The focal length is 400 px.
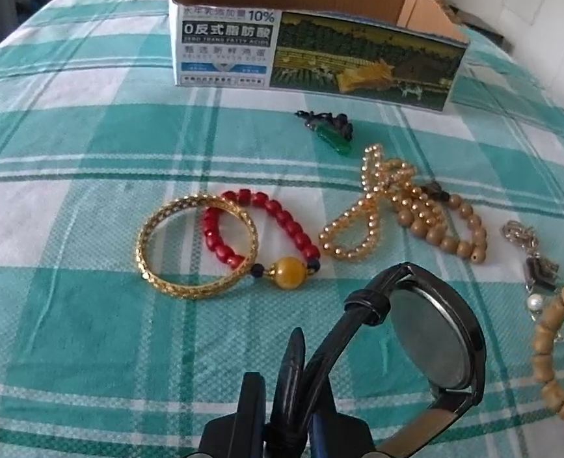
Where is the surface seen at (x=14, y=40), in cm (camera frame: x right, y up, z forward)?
(-35.1, 26.7, 40.7)

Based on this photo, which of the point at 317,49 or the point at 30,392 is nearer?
the point at 30,392

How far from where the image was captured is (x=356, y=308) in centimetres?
11.1

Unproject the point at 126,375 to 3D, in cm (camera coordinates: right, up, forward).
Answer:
(-7.1, -6.5, 16.5)

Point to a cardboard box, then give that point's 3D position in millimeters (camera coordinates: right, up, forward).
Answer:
[319,41], at (32, 166, 326)

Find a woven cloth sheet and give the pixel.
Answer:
(26, 308)

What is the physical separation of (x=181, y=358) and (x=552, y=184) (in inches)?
15.50

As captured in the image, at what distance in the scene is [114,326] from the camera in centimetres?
18.0

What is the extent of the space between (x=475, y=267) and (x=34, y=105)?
38.4 cm

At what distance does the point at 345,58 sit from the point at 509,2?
2.87 metres

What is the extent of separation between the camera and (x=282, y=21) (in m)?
0.31

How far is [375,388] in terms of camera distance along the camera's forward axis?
0.590 feet

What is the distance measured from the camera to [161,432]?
149mm

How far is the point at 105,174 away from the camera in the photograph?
252mm

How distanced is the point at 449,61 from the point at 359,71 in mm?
92

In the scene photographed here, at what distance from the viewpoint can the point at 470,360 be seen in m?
0.10

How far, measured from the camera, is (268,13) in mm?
302

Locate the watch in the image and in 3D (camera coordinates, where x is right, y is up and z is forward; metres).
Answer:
(443, 340), at (0.046, -0.031, 0.105)

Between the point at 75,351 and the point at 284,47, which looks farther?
the point at 284,47

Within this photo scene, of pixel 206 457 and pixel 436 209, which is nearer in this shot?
pixel 206 457
